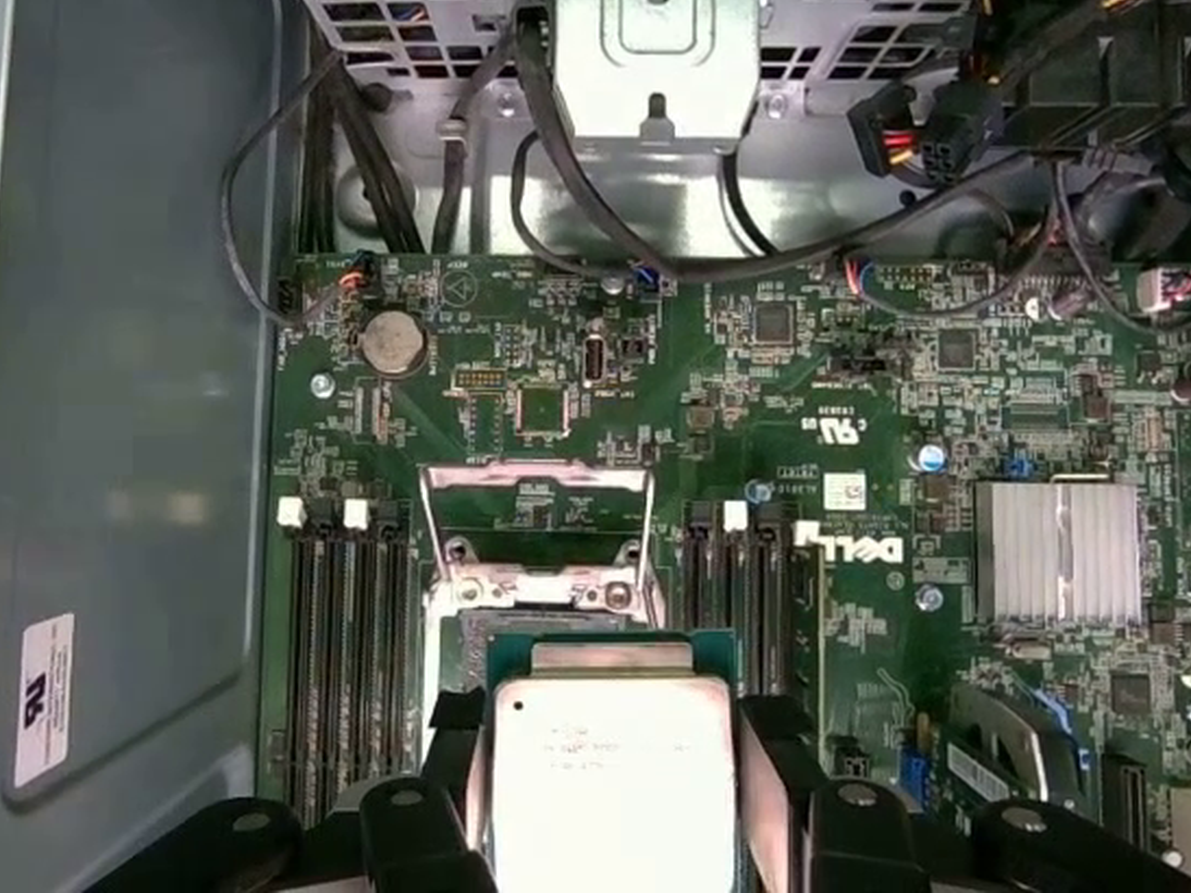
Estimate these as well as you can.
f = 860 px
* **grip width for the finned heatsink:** 46 mm
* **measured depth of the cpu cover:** 276 mm
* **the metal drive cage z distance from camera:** 203 mm
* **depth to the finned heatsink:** 257 mm
